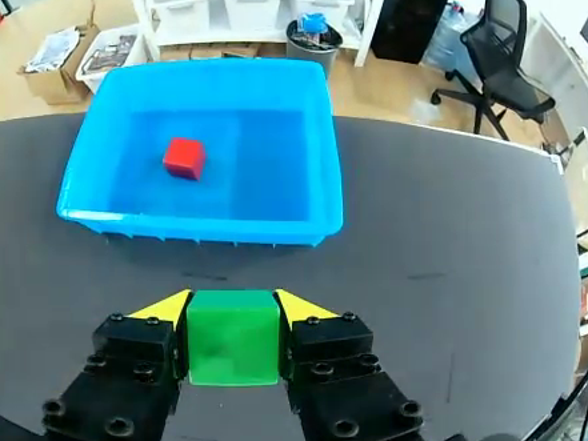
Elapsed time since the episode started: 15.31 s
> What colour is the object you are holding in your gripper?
The object in my gripper is green.
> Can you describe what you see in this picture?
My gripper is holding a green cube above a dark table, in front of a blue plastic bin with a red cube inside, with a black office chair and some containers on the floor beyond.
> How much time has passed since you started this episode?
15.31 s
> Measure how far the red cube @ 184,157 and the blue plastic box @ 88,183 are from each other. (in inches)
3.9
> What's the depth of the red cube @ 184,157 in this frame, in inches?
9.2
